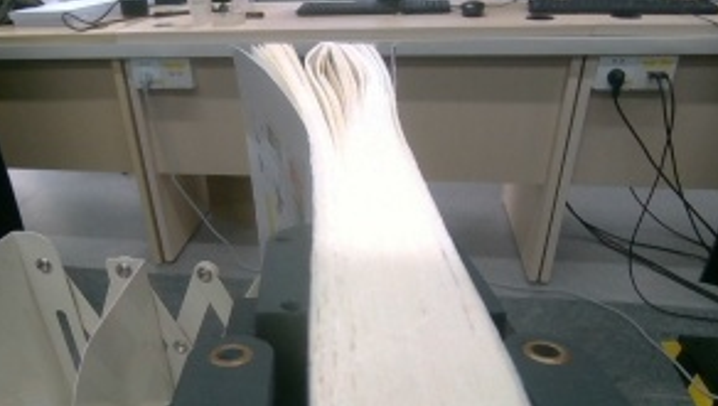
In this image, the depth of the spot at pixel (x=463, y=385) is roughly 2.6 inches.
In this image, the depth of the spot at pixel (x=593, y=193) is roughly 84.6 inches.
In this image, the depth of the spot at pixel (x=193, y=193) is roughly 70.0 inches.
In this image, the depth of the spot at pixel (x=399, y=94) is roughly 56.2 inches.
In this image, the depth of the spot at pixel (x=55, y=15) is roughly 58.7 inches.
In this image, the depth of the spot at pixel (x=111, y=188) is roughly 87.2 inches.
